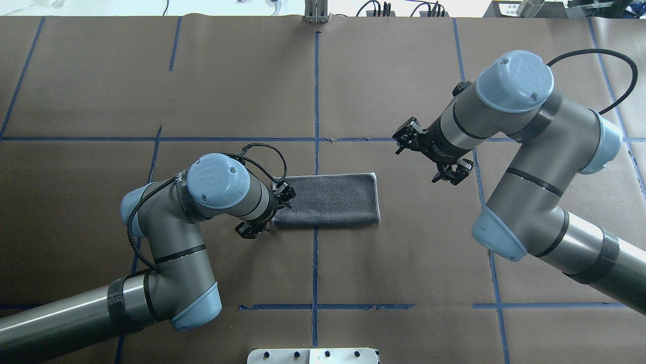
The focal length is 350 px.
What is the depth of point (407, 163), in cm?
87.8
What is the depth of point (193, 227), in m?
0.529
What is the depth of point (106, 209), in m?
0.825
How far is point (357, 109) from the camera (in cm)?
93.1
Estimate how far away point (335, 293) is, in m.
0.764
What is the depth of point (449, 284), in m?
0.776
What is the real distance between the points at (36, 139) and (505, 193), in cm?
106.3
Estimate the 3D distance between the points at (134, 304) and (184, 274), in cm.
7.4
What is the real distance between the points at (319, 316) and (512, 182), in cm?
48.0
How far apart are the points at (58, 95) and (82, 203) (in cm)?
33.0
